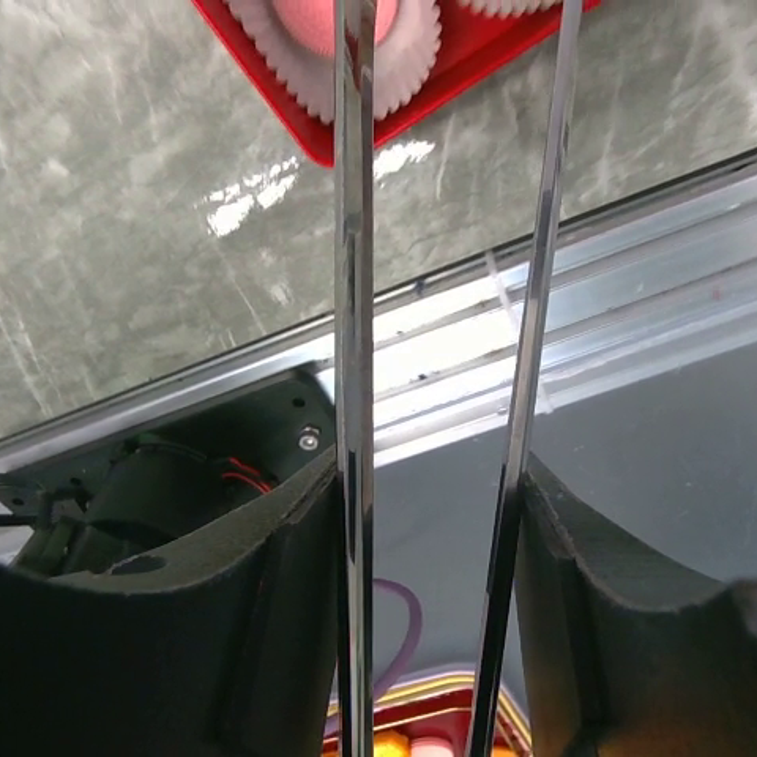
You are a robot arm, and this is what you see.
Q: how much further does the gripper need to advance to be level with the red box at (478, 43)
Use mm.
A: The fingertips would draw even with the red box at (478, 43) after a forward move of 162 mm.
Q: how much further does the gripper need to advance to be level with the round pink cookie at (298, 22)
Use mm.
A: The fingertips would draw even with the round pink cookie at (298, 22) after a forward move of 158 mm.
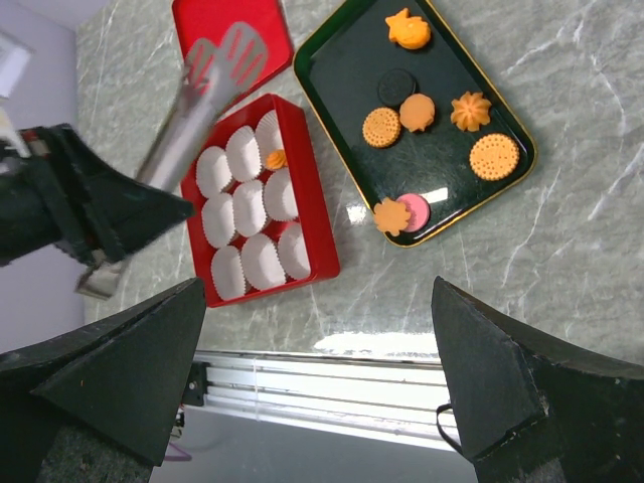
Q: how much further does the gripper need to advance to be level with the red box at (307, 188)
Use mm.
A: The fingertips would draw even with the red box at (307, 188) after a forward move of 288 mm.
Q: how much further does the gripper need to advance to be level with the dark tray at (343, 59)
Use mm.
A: The fingertips would draw even with the dark tray at (343, 59) after a forward move of 432 mm.
